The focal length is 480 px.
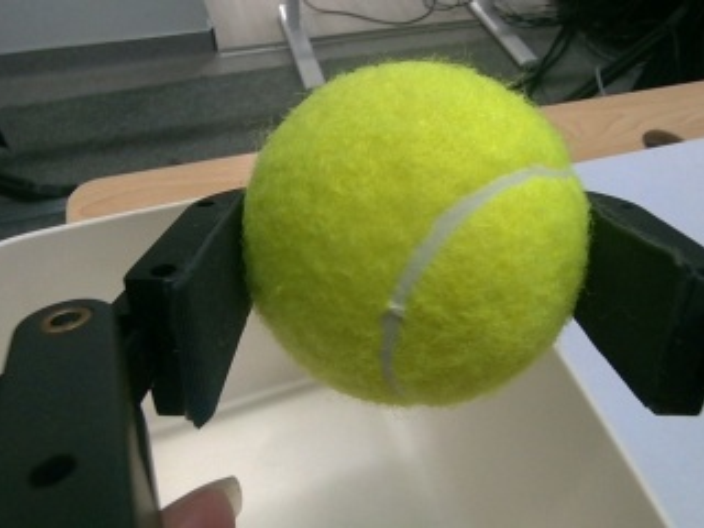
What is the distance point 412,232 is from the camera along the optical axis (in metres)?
0.078

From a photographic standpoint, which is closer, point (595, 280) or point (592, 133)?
point (595, 280)

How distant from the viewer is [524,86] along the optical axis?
159.9 centimetres

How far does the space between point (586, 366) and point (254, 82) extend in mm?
1470

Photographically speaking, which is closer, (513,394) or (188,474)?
(513,394)

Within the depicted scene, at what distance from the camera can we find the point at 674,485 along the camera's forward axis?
257mm

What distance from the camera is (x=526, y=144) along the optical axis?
0.083m

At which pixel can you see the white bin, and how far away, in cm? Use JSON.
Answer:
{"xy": [45, 265], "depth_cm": 16.8}

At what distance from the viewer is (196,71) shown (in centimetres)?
154.2

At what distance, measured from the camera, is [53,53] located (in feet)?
4.925

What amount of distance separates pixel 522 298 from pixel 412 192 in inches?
1.04

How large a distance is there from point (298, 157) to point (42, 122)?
1.571 m

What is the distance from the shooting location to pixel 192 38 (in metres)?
1.562

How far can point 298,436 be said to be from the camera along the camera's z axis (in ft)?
0.865

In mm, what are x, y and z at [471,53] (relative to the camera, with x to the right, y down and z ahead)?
(446, -780, 1738)

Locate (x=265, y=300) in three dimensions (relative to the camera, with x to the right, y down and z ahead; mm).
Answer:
(-17, 7, 96)

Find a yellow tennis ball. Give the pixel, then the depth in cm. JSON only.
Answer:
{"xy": [416, 229], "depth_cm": 7.7}

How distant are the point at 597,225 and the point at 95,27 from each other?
1768 millimetres

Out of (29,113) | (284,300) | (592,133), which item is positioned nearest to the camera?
(284,300)
